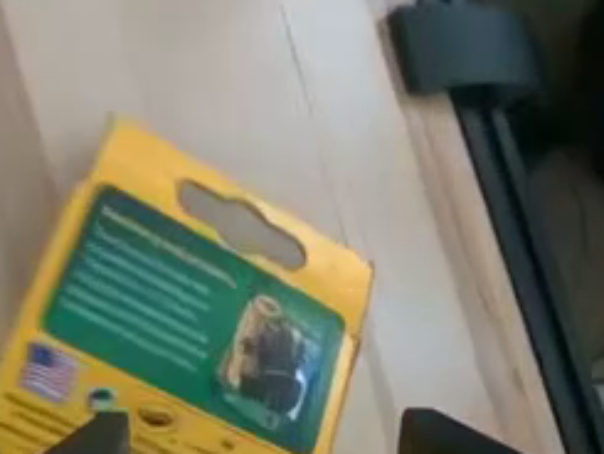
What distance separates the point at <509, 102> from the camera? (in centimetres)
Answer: 25.2 centimetres.
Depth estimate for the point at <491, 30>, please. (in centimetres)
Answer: 24.7 centimetres.
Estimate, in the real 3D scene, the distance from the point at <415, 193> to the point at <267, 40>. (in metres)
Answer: 0.056 metres.
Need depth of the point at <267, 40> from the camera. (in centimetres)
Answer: 20.7 centimetres.
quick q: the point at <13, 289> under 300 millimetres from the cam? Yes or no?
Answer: Yes.
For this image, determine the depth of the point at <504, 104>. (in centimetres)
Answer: 25.1 centimetres.
